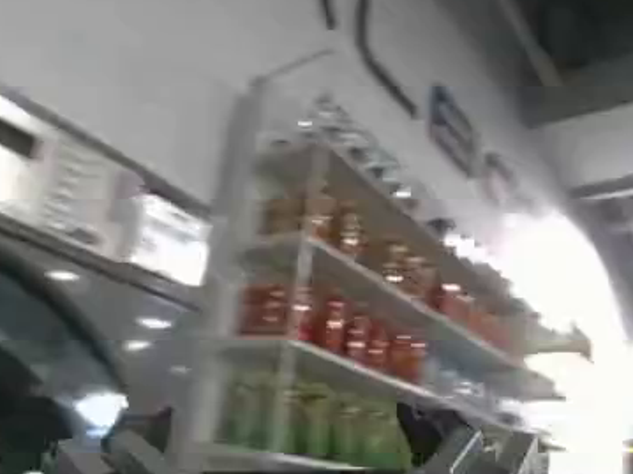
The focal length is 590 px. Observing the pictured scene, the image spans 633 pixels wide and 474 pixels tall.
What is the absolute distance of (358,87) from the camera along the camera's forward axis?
280.9 centimetres

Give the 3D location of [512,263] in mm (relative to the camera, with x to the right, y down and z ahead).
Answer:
(1389, 197, 4321)

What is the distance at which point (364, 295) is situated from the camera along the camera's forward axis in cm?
213.8

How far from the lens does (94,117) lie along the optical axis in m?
1.592

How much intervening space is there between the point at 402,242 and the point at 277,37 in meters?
0.962

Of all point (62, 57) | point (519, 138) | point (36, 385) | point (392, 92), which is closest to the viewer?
point (36, 385)

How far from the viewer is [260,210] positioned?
2.029 m

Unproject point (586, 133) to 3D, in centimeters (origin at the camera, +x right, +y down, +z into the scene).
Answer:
(208.5, -79.8, 481.4)

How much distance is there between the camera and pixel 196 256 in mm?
724

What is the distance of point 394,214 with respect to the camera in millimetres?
2277

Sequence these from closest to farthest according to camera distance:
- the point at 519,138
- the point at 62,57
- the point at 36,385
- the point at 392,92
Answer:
the point at 36,385 < the point at 62,57 < the point at 392,92 < the point at 519,138

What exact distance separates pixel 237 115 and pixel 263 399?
3.234ft

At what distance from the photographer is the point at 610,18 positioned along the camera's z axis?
4817mm

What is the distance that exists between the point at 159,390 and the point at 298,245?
1137 mm

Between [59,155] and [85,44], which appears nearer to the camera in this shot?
[59,155]

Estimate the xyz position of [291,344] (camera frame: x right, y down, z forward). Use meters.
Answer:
(-0.076, 0.318, 1.709)

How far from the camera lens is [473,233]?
12.464 ft

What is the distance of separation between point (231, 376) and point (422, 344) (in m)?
0.929

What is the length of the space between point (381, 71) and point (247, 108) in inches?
47.02

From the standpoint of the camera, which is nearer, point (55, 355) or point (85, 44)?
point (55, 355)

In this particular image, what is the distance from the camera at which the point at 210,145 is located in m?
1.955

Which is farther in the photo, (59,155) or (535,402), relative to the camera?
(535,402)

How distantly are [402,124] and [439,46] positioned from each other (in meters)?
0.777
